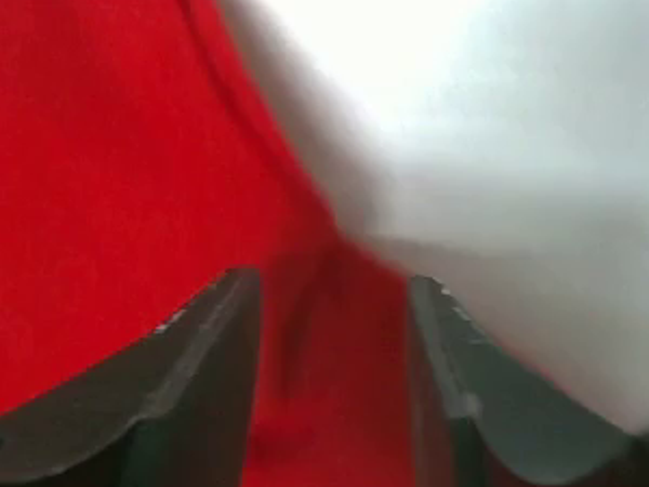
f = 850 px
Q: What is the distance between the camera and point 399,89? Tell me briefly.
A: Somewhere near 16.7 cm.
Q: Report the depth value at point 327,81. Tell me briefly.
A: Close to 17.2 cm.
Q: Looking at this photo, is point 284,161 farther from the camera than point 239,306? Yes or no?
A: Yes.
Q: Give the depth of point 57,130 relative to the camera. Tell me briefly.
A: Depth: 18.7 cm.
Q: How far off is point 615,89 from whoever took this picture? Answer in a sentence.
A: I'd estimate 15.3 cm.
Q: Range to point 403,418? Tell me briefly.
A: 18.4 cm, roughly.
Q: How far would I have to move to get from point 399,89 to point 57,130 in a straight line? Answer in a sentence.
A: It's about 7.6 cm.
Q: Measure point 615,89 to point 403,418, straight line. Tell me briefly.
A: 8.1 cm
